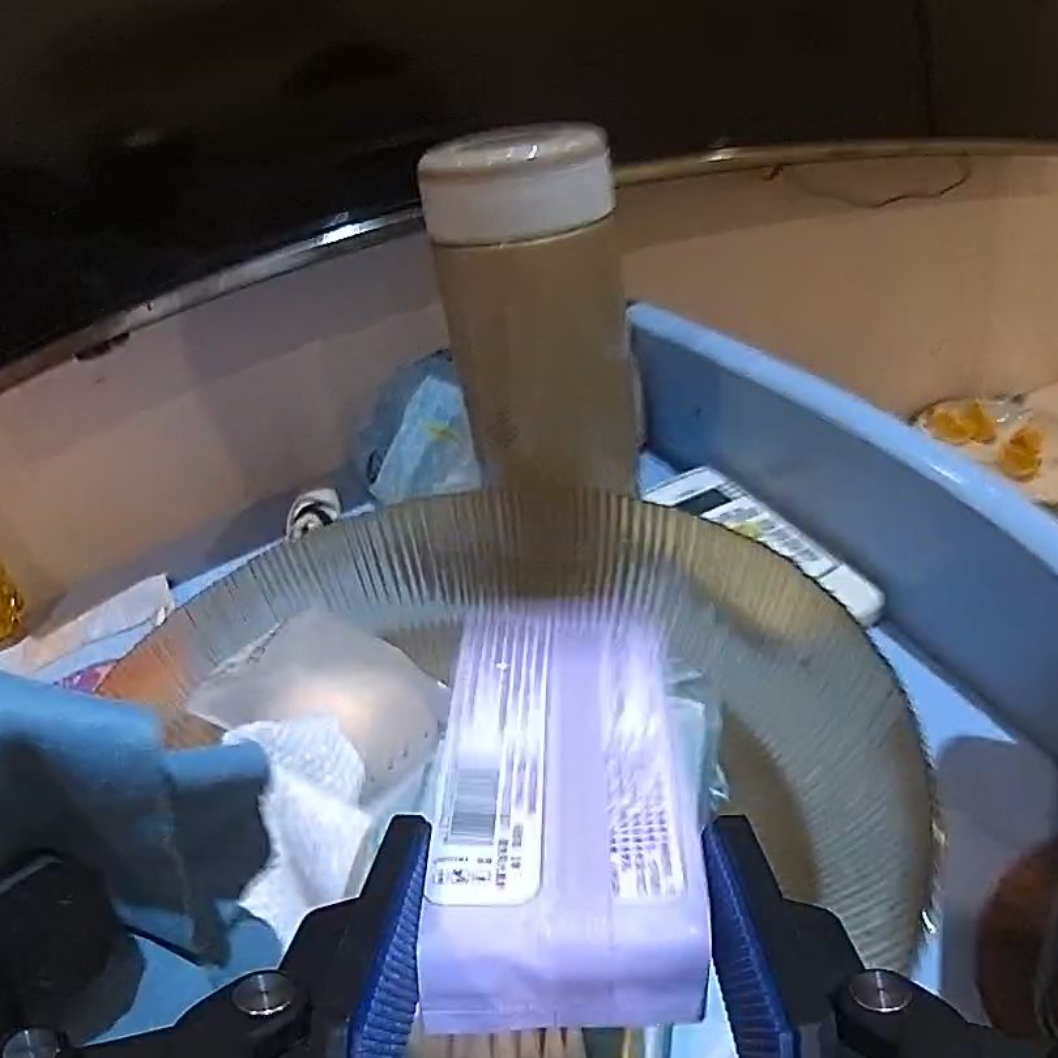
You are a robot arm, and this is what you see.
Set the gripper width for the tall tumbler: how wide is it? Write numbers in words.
Seven centimetres

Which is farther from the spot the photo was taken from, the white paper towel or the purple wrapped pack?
The white paper towel

